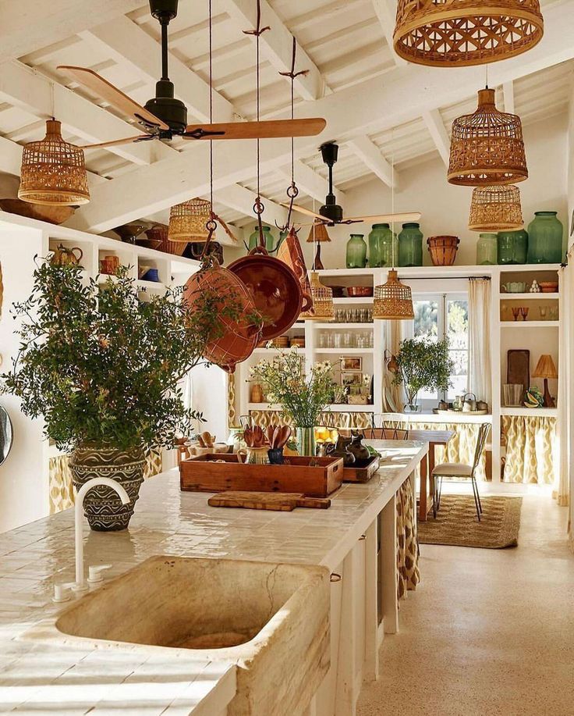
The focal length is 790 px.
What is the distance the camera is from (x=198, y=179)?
246 inches

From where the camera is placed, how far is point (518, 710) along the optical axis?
12.0 feet

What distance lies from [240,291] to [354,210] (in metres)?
7.34

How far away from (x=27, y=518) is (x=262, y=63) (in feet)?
12.6

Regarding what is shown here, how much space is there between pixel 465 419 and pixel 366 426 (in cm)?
120

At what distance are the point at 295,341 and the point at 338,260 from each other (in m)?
1.26

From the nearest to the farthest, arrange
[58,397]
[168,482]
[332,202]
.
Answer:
1. [58,397]
2. [168,482]
3. [332,202]

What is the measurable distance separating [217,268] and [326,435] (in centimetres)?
211

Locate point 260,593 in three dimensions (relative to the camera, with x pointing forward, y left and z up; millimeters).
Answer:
(2482, 82, -743)

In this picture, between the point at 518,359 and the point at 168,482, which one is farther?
the point at 518,359

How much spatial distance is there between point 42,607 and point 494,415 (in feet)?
25.7

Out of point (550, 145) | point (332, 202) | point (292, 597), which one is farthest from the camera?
point (550, 145)

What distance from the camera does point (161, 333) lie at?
9.25 ft

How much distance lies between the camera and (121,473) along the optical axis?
2.93 metres

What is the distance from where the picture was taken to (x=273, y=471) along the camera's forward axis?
373 cm

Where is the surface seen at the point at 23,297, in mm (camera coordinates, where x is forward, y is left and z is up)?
(6180, 2068, 472)

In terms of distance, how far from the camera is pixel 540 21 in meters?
2.11

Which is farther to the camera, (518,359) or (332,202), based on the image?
(518,359)

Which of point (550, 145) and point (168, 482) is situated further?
point (550, 145)

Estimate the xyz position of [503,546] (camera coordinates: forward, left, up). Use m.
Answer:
(6.65, -1.83, -1.59)

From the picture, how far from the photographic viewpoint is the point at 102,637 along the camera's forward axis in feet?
7.30

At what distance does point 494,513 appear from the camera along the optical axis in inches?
311

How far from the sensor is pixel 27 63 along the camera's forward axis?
15.3 feet
